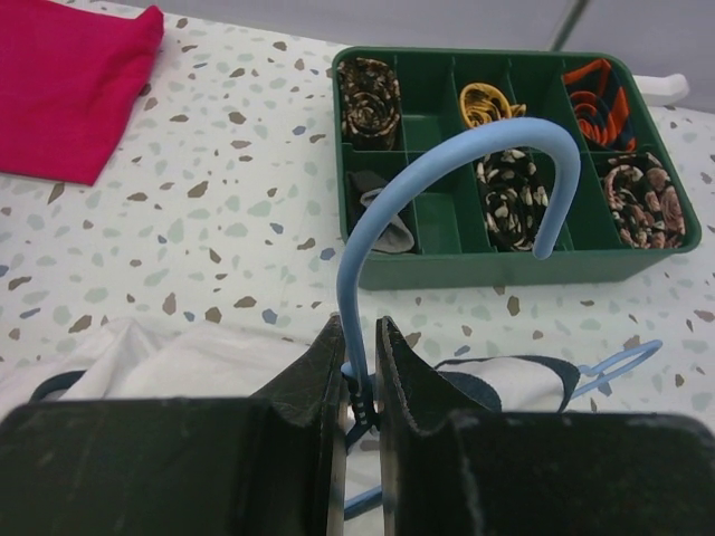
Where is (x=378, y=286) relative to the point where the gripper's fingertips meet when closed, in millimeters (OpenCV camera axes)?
(12, -7, 247)

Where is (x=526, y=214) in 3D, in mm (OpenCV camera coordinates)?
(145, -54, 398)

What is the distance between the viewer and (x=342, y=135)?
1.312 ft

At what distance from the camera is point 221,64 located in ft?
1.708

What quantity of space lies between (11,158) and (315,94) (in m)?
0.319

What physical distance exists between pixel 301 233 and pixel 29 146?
0.954ft

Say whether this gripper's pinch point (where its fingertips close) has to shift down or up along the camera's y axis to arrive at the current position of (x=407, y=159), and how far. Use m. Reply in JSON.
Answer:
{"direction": "up", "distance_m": 0.122}

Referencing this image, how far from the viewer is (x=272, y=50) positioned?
0.537 m

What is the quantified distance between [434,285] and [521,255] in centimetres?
8.6

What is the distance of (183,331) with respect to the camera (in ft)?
1.250

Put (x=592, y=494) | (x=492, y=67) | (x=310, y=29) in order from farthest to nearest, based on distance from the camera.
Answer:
(x=310, y=29) > (x=492, y=67) > (x=592, y=494)

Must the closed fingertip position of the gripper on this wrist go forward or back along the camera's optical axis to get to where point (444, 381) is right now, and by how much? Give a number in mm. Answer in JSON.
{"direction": "back", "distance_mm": 59}

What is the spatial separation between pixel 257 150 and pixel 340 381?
41.5 centimetres

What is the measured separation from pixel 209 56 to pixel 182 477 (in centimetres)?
59.3

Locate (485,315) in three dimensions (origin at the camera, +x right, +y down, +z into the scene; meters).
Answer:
(0.111, 0.038, 0.411)

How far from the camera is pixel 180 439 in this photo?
3.2 cm

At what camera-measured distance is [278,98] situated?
0.504m

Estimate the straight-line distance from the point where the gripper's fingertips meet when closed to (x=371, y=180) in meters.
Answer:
0.253

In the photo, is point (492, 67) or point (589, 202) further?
point (492, 67)

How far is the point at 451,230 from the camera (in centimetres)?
44.3

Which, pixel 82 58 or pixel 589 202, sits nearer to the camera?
pixel 589 202

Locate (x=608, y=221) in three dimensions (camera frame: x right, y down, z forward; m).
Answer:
(0.215, -0.047, 0.388)

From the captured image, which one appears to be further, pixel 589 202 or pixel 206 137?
pixel 206 137

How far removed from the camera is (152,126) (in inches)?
18.61

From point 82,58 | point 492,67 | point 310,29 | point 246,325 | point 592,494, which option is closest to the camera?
point 592,494

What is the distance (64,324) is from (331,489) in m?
0.386

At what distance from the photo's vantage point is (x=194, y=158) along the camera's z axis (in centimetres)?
46.0
